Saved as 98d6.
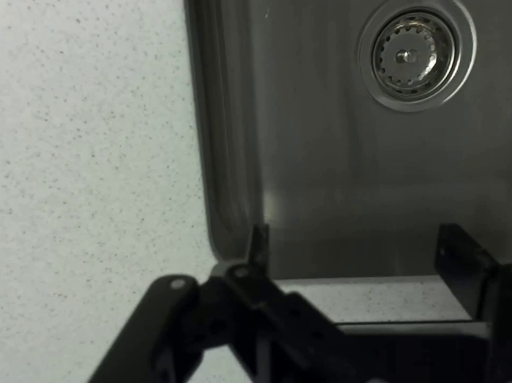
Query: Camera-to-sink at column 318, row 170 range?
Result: 43.0 centimetres
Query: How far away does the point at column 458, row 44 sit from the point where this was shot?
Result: 38.3 centimetres
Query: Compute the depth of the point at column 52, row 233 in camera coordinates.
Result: 29.7 centimetres
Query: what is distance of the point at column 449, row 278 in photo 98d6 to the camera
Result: 14.8 centimetres
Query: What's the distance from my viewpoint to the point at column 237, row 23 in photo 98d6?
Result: 38.1 centimetres
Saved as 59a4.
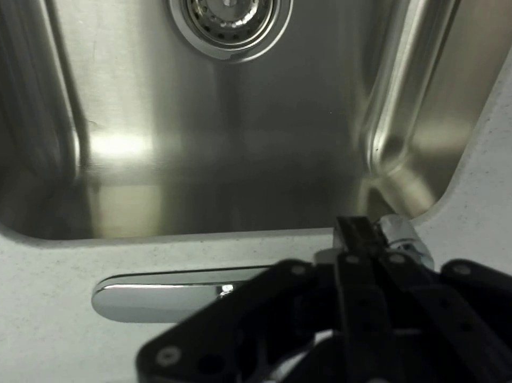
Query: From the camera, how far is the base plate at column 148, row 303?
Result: 36.9 centimetres
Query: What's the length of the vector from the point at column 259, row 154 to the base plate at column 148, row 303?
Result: 20.9 centimetres
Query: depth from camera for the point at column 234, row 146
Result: 46.4 centimetres
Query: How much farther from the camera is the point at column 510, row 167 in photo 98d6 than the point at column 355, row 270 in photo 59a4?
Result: 29.3 centimetres
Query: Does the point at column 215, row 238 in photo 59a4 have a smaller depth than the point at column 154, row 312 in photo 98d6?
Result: no
